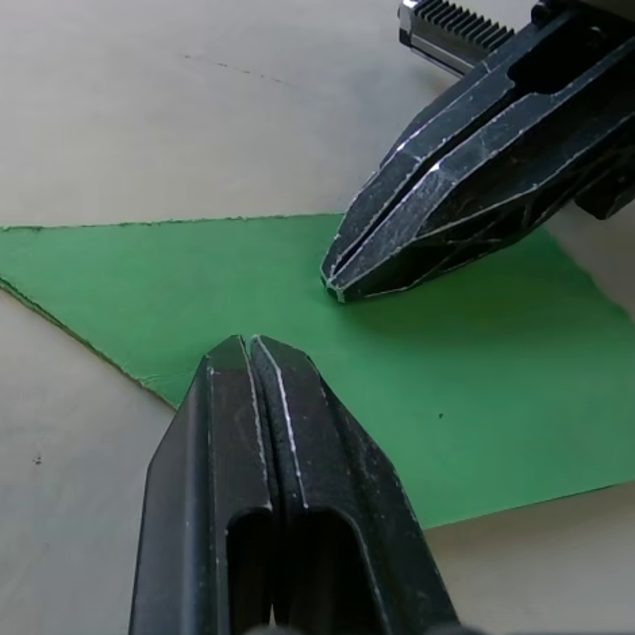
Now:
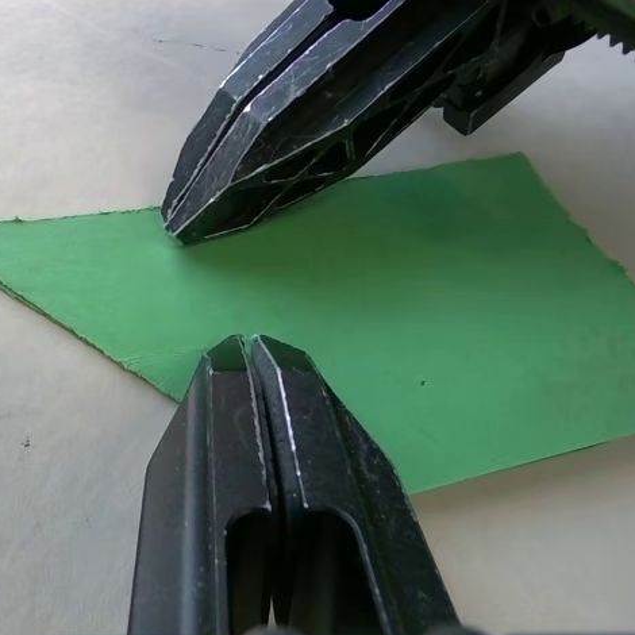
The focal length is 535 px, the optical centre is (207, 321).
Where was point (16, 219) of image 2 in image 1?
[34, 226]
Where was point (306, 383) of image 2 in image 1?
on the gripper
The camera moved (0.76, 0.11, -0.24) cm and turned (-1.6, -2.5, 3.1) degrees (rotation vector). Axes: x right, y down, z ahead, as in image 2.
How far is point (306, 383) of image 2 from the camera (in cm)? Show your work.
Same point in image 1: it moves with the camera, so can't triangulate
Depth ≈ 7.3 cm
